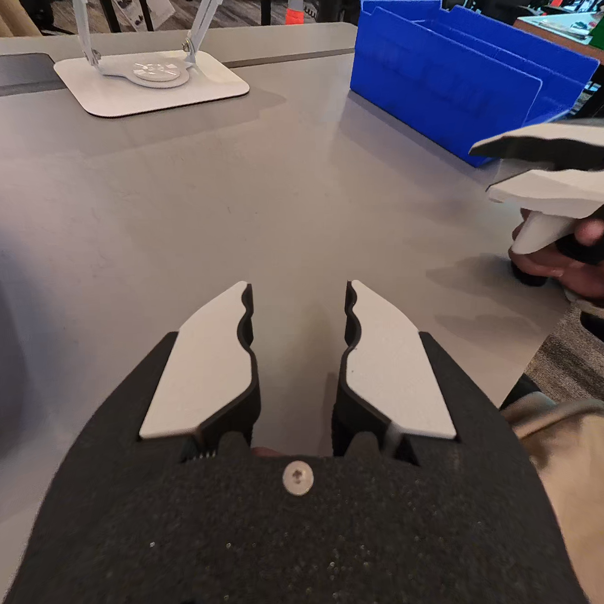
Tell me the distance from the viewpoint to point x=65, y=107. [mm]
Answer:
305 millimetres
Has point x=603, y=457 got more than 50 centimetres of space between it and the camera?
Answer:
no
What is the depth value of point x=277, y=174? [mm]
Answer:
294 millimetres
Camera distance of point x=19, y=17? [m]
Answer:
0.91 metres
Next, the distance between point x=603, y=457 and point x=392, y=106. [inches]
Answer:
20 inches
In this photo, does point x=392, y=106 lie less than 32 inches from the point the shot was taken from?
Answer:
yes
